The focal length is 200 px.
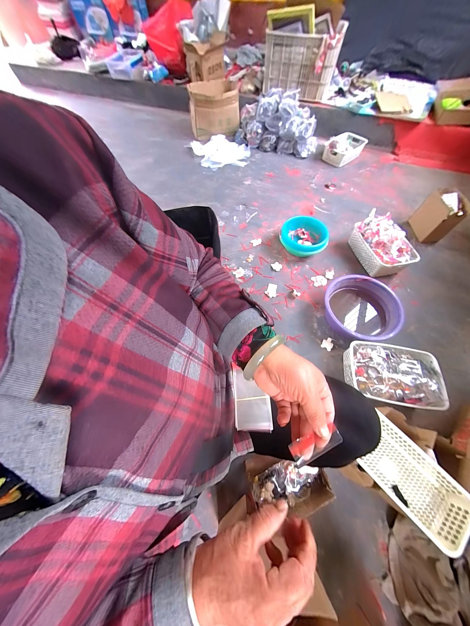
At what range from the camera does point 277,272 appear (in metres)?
1.006

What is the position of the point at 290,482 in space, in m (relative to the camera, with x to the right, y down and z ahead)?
(0.141, 0.431, 0.506)

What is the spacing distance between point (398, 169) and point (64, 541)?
7.077 feet

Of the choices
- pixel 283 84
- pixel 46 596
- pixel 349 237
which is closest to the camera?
pixel 46 596

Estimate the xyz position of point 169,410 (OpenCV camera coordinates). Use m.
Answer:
(-0.059, 0.088, 0.179)

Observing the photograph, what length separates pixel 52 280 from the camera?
11.4 centimetres

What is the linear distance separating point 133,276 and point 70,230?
47 millimetres

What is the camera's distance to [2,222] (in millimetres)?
101

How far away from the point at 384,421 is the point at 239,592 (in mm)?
502

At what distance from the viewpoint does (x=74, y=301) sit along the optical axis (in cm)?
13.3

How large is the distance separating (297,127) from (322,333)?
1453mm

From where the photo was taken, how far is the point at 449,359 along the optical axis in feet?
2.627

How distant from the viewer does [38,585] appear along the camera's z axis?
13.1 centimetres

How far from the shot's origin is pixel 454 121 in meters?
1.294

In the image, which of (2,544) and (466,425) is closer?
(2,544)

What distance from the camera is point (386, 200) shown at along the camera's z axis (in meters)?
1.235

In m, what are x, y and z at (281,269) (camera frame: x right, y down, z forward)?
(0.235, -0.222, 1.009)

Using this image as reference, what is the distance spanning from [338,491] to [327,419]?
2.029 feet

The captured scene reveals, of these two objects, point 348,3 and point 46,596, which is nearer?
point 46,596

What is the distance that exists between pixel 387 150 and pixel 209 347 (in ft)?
7.010

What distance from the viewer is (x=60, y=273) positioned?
0.116m

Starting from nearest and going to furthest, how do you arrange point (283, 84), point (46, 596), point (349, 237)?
point (46, 596) < point (349, 237) < point (283, 84)

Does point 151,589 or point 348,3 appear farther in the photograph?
point 348,3
